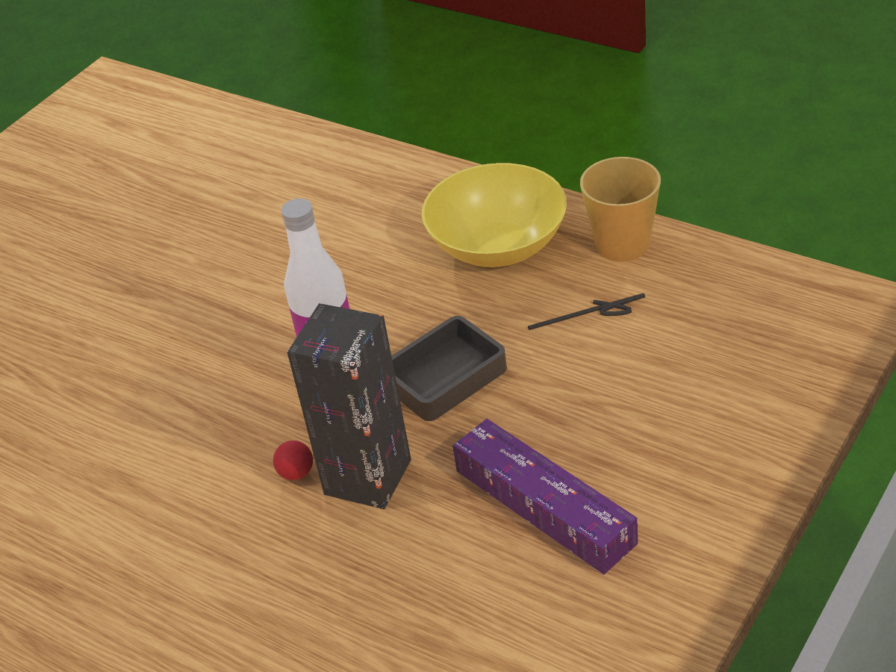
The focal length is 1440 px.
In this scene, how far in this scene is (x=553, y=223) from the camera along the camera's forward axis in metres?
1.653

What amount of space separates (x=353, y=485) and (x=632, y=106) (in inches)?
69.40

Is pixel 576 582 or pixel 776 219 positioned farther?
pixel 776 219

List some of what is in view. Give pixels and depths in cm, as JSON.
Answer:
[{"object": "ball", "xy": [293, 460], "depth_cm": 141.7}]

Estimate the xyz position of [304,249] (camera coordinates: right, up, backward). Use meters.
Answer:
(-0.140, 0.084, -1.405)

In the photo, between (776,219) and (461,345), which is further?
(776,219)

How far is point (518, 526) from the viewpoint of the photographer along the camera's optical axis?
4.494 feet

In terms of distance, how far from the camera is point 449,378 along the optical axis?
152.2cm

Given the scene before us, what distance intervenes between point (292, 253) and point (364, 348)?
0.178m

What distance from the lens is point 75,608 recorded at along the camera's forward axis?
4.451ft

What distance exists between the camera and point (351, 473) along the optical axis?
1.382 metres

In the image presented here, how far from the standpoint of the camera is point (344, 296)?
1.458 m

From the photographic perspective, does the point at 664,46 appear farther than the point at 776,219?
Yes

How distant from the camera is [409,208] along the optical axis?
5.733 feet

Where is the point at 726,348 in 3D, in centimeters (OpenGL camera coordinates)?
(29.3, -1.3, -151.3)

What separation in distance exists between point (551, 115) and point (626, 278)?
1430 mm

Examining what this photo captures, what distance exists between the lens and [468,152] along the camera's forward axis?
292.2 centimetres

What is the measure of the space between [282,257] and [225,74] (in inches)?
64.77
